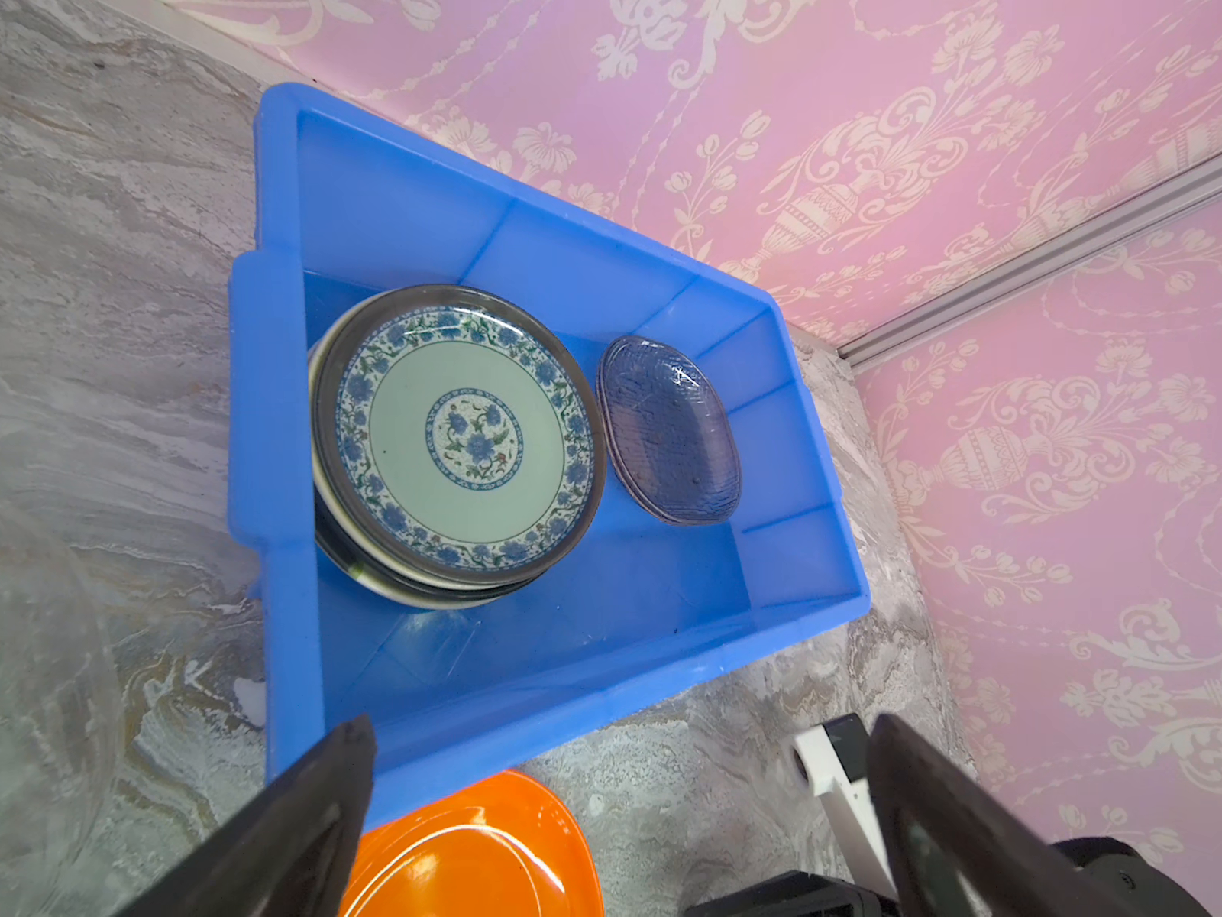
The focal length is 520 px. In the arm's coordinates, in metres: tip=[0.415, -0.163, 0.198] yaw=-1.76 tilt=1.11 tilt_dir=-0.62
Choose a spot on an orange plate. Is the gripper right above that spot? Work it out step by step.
Orange plate: pixel (490, 851)
Going straight down, the gripper lands at: (420, 747)
Error right in the image ≈ 0.077 m
Error up in the image ≈ -0.040 m
Image right, in the arm's axes = (cos(yaw), sin(yaw)) = (cos(-1.76), sin(-1.76)) = (-0.188, -0.982)
Image up, in the arm's axes = (-sin(yaw), cos(yaw)) = (0.982, -0.188)
Move = error right × image right + error up × image up = 0.077 × (-0.188, -0.982) + (-0.040) × (0.982, -0.188) = (-0.054, -0.068) m
Goal = tip + move = (0.415, -0.163) + (-0.054, -0.068) = (0.361, -0.231) m
Length of the move = √((-0.054)² + (-0.068)²) = 0.087 m
Lined up (within 0.02 m)? 0.087 ≥ 0.02, so no
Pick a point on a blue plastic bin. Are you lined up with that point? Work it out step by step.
Blue plastic bin: pixel (663, 606)
Going straight down, the gripper lands at: (420, 747)
Error right in the image ≈ 0.194 m
Error up in the image ≈ 0.079 m
Image right, in the arm's axes = (cos(yaw), sin(yaw)) = (cos(-1.76), sin(-1.76)) = (-0.188, -0.982)
Image up, in the arm's axes = (-sin(yaw), cos(yaw)) = (0.982, -0.188)
Move = error right × image right + error up × image up = 0.194 × (-0.188, -0.982) + 0.079 × (0.982, -0.188) = (0.041, -0.205) m
Goal = tip + move = (0.415, -0.163) + (0.041, -0.205) = (0.456, -0.368) m
Length of the move = √(0.041² + (-0.205)²) = 0.209 m
Lined up (within 0.02 m)? 0.209 ≥ 0.02, so no
